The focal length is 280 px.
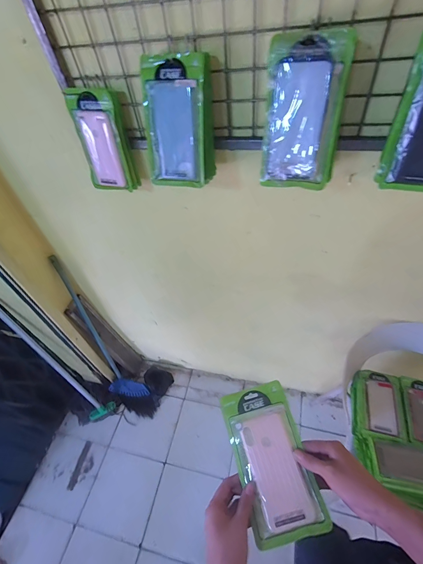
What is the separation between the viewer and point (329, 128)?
17.01 inches

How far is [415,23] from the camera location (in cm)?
41.7

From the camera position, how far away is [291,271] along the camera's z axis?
91.2 centimetres

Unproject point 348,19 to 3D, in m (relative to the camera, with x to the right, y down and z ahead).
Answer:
(0.204, -0.391, 0.423)

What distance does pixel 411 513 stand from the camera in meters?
0.352

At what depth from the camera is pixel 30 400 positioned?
1.285 metres

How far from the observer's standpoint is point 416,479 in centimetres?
72.4

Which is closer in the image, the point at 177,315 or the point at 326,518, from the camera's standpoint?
the point at 326,518

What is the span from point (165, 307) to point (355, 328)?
75.4 centimetres

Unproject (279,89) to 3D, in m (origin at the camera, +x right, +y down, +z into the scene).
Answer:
(0.102, -0.290, 0.428)

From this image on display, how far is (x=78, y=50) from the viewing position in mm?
546

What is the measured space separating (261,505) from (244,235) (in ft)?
2.082

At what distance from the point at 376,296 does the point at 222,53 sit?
0.822m

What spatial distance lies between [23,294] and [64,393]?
677 millimetres

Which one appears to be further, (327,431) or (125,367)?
(125,367)

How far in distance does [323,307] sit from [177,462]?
3.175ft

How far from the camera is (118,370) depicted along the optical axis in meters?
1.501

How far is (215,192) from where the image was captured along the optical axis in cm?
72.9

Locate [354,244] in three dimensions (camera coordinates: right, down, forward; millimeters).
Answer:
(421, -110, 838)

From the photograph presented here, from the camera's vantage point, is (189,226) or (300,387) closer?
(189,226)

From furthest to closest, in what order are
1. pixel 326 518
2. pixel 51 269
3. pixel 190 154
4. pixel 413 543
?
pixel 51 269 → pixel 190 154 → pixel 326 518 → pixel 413 543

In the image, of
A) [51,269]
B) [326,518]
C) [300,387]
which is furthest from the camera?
[300,387]

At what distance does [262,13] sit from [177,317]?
1.047 meters
